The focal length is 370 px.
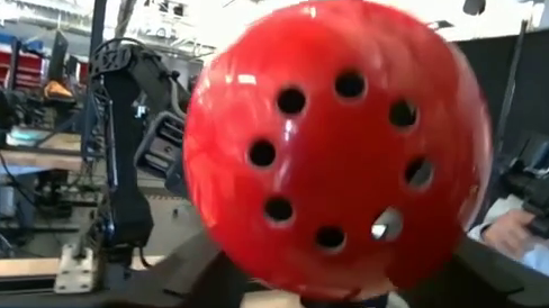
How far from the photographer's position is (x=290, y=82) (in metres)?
0.064

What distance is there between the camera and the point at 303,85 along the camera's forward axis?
63 mm

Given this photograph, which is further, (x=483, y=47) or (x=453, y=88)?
(x=483, y=47)

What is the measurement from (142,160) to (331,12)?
306mm

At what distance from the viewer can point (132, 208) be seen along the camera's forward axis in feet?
1.943

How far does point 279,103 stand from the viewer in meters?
0.065

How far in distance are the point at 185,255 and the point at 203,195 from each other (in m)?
0.013

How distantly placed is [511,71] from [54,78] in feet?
11.109

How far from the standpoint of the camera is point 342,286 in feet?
0.226

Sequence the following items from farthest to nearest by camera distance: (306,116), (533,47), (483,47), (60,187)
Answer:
(60,187)
(483,47)
(533,47)
(306,116)

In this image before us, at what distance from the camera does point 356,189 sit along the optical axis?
2.52 inches

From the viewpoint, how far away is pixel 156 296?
0.193 feet

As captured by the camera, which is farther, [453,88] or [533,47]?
[533,47]

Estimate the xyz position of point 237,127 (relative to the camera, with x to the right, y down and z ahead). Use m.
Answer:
(-0.007, -0.005, 0.067)

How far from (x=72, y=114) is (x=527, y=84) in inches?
117.40

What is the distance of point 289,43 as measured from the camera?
65 mm

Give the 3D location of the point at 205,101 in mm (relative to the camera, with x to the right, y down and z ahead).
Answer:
(-13, -10, 70)

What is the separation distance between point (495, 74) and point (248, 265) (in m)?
2.225

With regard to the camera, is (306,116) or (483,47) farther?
(483,47)

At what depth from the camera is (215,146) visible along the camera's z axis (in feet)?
0.225

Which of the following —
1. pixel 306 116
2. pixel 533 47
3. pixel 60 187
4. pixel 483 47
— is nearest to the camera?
pixel 306 116

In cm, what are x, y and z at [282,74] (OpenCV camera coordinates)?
(0.2, -1.4, 6.4)

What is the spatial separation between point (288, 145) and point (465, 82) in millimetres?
34
